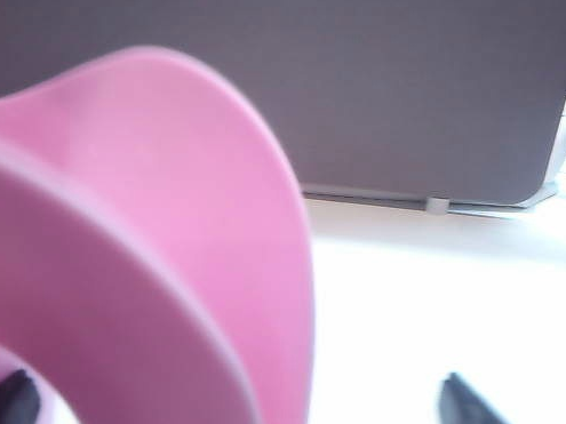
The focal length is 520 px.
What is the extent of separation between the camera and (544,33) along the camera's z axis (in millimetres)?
493

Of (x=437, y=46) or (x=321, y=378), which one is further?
(x=437, y=46)

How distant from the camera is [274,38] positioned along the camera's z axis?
1.684 ft

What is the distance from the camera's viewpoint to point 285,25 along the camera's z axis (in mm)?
507

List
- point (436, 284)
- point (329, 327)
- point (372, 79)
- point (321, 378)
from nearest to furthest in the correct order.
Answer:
point (321, 378), point (329, 327), point (436, 284), point (372, 79)

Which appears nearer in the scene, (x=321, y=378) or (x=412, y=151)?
(x=321, y=378)

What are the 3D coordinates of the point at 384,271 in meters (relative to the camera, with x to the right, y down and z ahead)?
(0.090, 0.053, 0.464)

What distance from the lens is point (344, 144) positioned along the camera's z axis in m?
0.560

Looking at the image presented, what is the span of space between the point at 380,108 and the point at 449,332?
248 millimetres

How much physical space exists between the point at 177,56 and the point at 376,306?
319 millimetres

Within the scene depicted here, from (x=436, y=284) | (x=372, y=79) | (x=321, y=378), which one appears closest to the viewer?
(x=321, y=378)

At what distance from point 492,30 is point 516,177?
16.2 cm

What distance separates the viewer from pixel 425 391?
33.1 cm

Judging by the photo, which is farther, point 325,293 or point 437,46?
point 437,46

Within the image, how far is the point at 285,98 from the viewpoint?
54.2cm

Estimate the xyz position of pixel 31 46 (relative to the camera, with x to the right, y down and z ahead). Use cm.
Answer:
(-26.3, -17.3, 54.0)

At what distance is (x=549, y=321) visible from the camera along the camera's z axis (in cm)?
41.2

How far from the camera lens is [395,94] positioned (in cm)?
53.0

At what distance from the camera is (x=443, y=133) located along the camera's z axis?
545 mm

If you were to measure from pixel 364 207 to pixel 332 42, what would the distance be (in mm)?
190

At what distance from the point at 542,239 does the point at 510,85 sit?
6.60 inches

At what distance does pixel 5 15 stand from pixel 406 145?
43.7 centimetres

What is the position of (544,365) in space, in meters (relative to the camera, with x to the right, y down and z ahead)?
(0.179, 0.105, 0.362)
